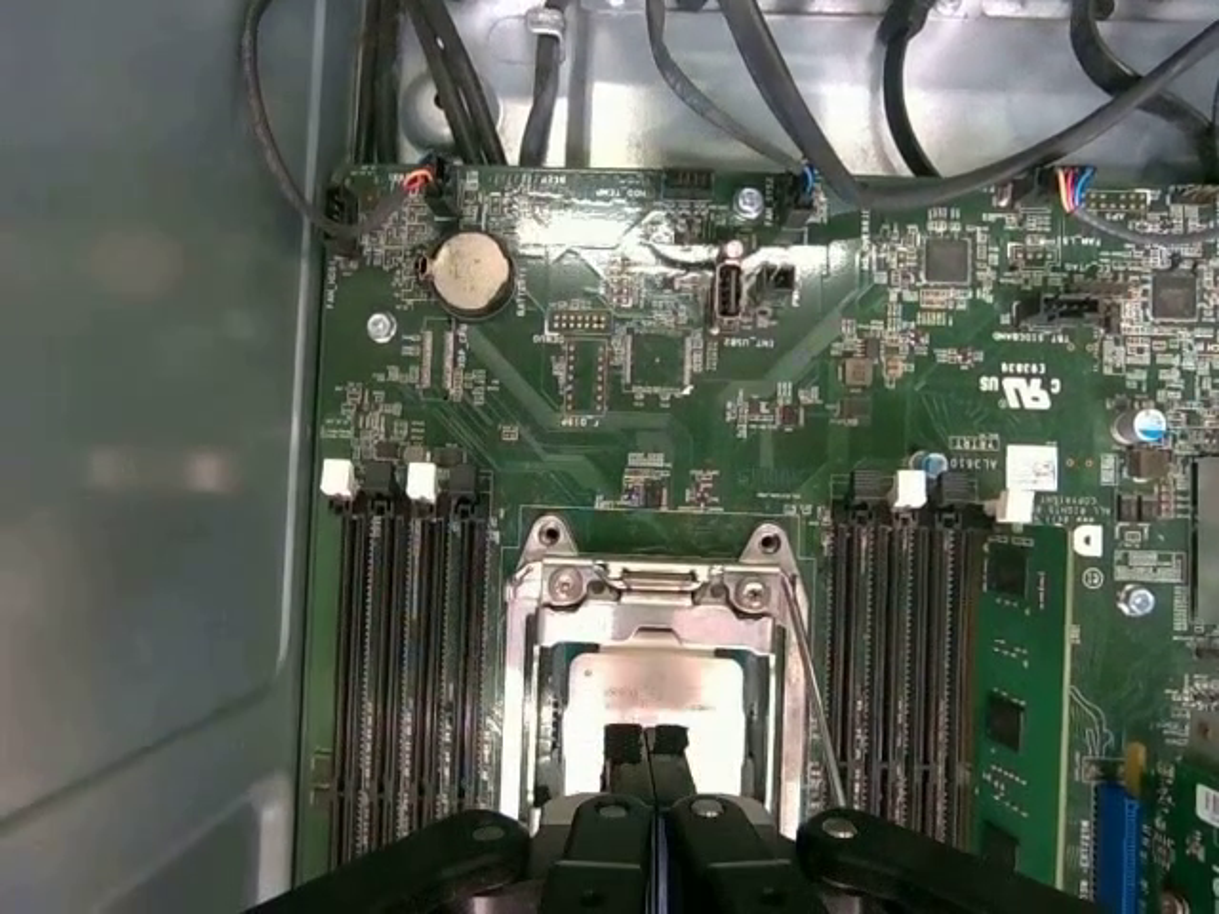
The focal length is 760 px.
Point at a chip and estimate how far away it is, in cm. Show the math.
Position in the image: (1004, 715)
Edge pixels: (1001, 746), (1006, 698)
Apparent span = √((1006 − 1001)² + (746 − 698)²) = 48 px
True span ≈ 1.1 cm
Depth = focal length × true span / apparent span = 760 × 1.1 / 48 = 17.4 cm
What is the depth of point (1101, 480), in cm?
19.0
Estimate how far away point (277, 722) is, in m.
0.19
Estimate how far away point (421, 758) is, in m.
0.19
